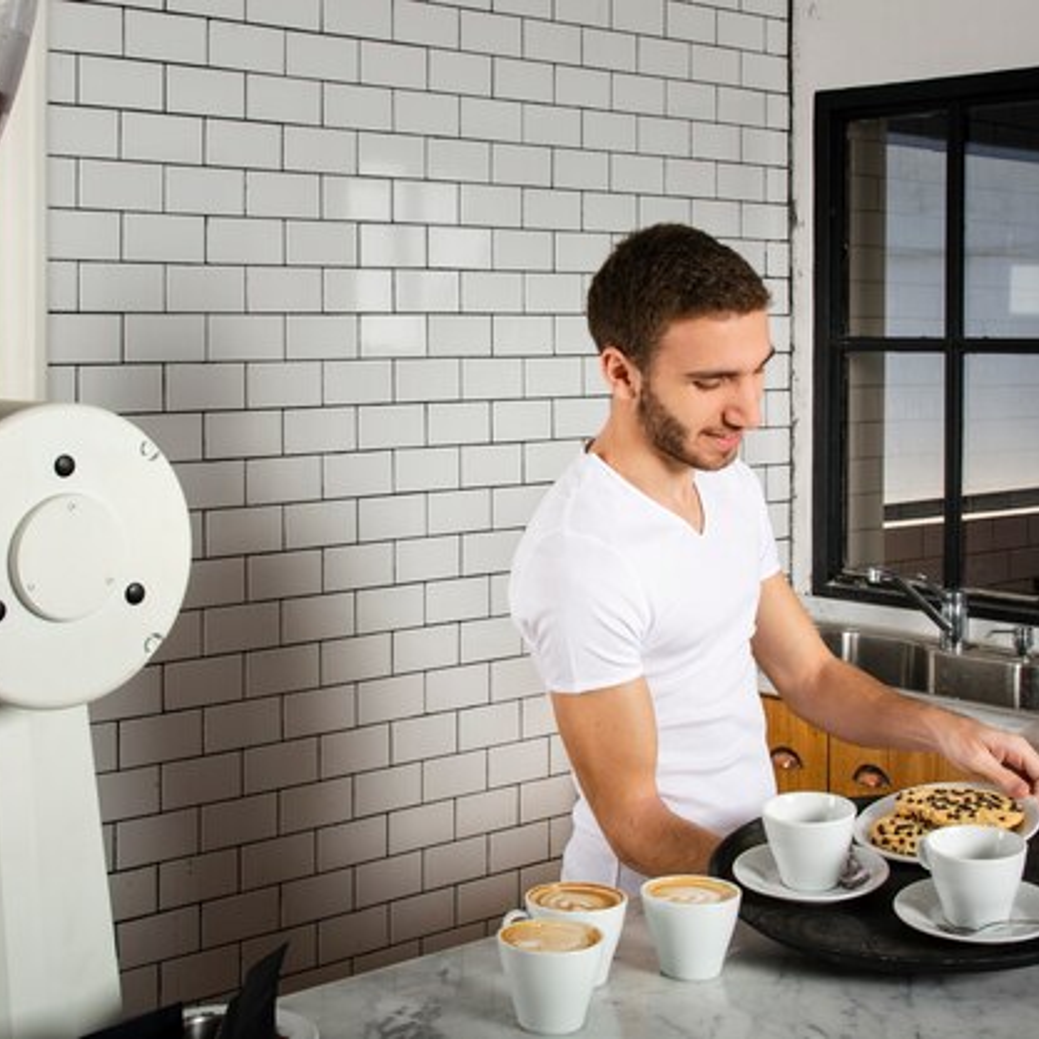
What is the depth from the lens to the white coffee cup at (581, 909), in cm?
185.6
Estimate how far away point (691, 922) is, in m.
1.857
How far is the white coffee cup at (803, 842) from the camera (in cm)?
197.9
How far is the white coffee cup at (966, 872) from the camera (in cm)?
187.0
